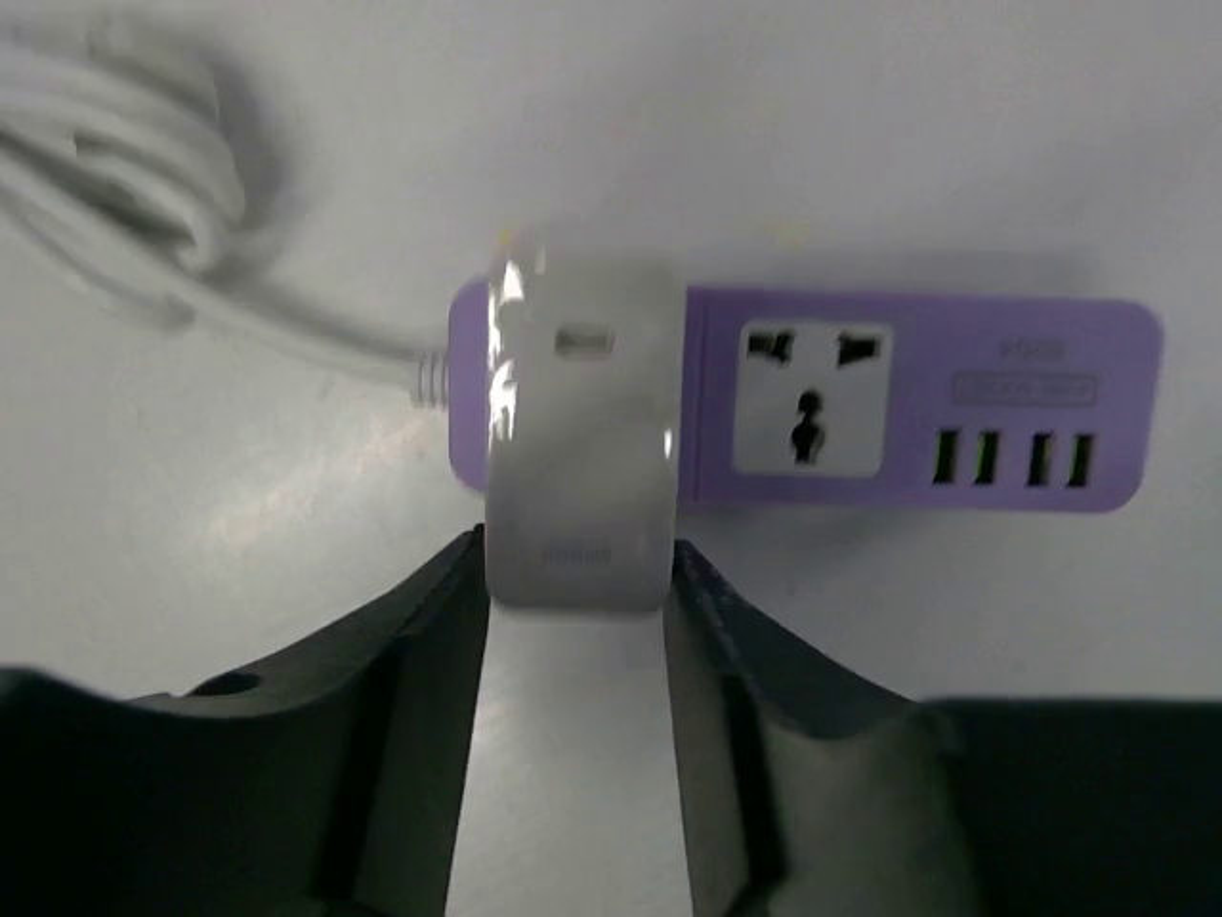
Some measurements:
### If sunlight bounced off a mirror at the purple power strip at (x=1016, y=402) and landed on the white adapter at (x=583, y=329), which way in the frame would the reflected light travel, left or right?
Left

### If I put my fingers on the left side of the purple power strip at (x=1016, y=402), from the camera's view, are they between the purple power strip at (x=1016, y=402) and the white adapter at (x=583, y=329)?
Yes

